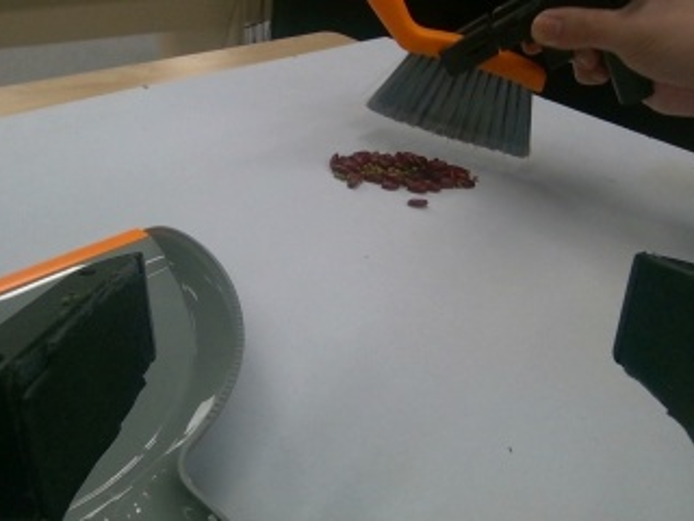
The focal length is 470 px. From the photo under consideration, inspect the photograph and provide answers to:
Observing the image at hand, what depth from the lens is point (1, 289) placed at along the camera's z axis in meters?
0.218

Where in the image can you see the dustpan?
(189, 315)

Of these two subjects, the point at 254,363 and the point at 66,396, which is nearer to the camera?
the point at 66,396

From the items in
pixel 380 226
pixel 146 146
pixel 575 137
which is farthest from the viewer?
pixel 575 137

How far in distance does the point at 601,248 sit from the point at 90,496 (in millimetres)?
345

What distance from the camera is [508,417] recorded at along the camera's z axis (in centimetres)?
22.2

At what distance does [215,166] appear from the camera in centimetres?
34.5

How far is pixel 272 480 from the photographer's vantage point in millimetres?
180

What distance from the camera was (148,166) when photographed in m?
0.330

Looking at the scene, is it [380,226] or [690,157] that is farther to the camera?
[690,157]

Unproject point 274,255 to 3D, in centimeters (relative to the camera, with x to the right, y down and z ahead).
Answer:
(-4.4, -0.3, 28.0)

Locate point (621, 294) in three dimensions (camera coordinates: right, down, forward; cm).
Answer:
(17.8, 2.2, 30.9)

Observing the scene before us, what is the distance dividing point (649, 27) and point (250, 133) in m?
0.288

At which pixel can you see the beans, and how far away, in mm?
[400,170], 380 mm

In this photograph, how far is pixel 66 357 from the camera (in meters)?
0.065

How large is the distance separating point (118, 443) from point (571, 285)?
0.272 meters

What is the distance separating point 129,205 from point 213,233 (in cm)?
5.9

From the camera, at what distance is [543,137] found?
19.19 inches

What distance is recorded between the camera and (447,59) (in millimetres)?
356
